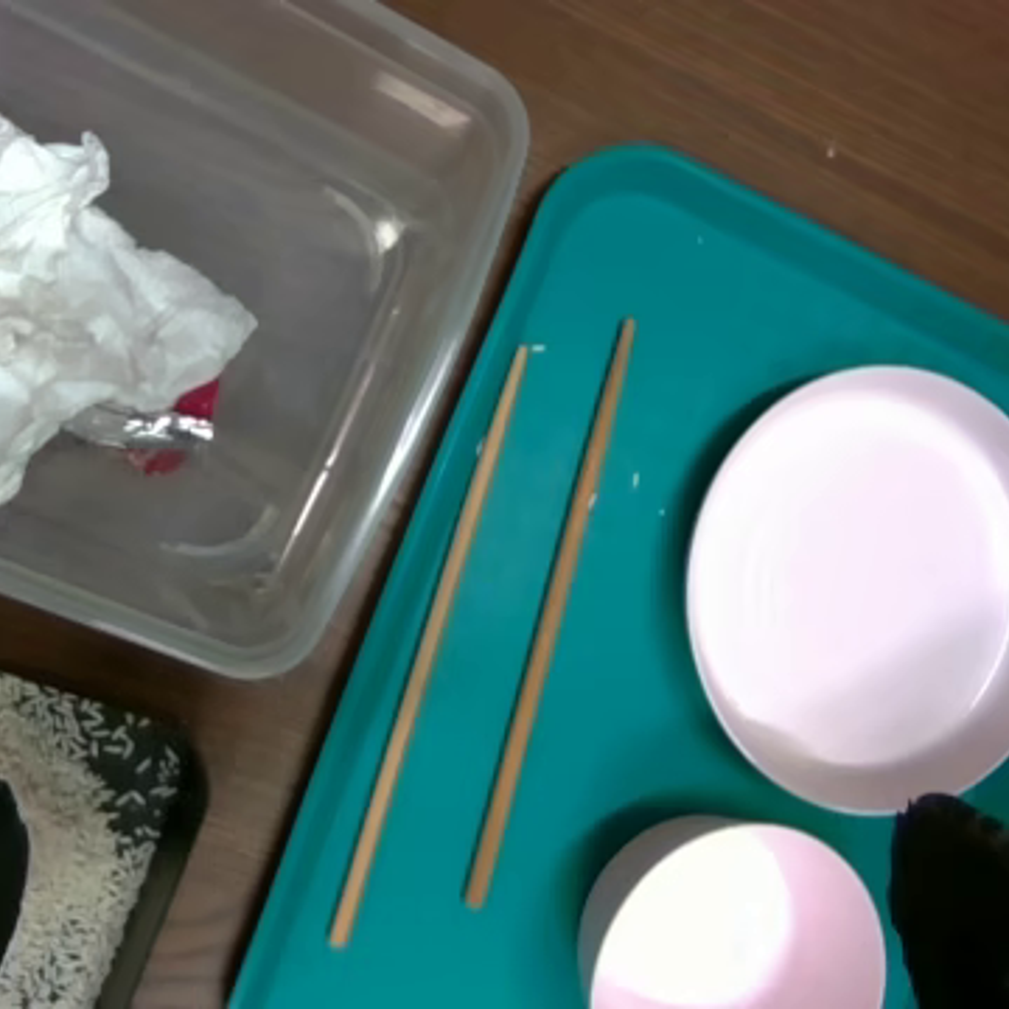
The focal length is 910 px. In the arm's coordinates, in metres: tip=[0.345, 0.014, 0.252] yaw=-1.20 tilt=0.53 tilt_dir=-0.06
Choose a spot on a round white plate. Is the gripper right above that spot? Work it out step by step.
Round white plate: at (881, 589)
Where the gripper would land: (305, 616)
Gap right in the picture ≈ 0.249 m
Gap up in the picture ≈ 0.005 m
Picture right, in the arm's axes = (cos(yaw), sin(yaw)) = (cos(-1.20), sin(-1.20)) = (0.362, -0.932)
Picture up, in the arm's axes = (-sin(yaw), cos(yaw)) = (0.932, 0.362)
Move = gap right · picture right + gap up · picture up = 0.249 · (0.362, -0.932) + 0.005 · (0.932, 0.362) = (0.095, -0.230) m
Goal = tip + move = (0.345, 0.014) + (0.095, -0.230) = (0.440, -0.216) m
Length of the move = √(0.095² + (-0.230)²) = 0.249 m
Lined up (within 0.02 m)? 0.249 ≥ 0.02, so no
